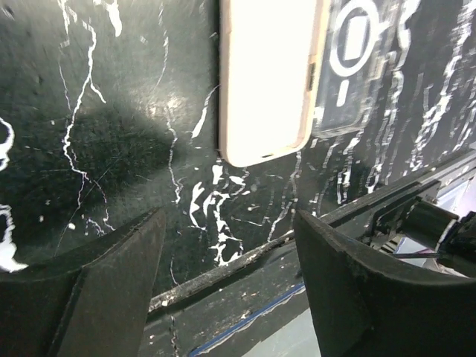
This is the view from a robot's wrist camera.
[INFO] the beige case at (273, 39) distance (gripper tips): 116 mm
